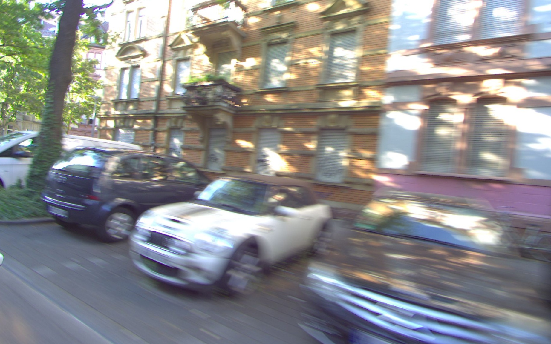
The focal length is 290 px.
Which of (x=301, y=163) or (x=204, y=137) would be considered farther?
(x=204, y=137)

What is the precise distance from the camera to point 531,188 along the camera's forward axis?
24.7 feet

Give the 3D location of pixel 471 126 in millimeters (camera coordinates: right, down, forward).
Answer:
(5643, -1261, 8450)

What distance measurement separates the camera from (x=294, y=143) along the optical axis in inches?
449

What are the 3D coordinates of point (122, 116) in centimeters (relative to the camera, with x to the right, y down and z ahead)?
(-880, -304, 1713)

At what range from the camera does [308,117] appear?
11172 mm

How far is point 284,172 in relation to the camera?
11503 mm

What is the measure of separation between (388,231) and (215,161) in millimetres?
10835

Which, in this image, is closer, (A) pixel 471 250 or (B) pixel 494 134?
(A) pixel 471 250

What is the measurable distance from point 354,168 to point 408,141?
6.20ft

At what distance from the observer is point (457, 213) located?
3859 mm

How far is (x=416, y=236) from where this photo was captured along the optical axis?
3.23 meters

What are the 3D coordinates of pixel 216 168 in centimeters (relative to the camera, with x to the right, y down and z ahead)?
(-274, -17, 1371)

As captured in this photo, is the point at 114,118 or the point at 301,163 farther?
the point at 114,118

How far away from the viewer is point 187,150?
1453cm

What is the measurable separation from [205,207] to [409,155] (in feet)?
23.7

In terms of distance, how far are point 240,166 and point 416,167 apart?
22.7ft

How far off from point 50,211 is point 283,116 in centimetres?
833

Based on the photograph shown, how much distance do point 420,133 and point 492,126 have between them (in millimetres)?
1811

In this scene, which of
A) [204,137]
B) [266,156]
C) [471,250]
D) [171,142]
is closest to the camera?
[471,250]

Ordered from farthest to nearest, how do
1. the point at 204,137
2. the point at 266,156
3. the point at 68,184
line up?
the point at 204,137
the point at 266,156
the point at 68,184

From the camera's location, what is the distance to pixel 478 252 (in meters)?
2.74

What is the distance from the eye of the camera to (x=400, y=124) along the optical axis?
930 cm
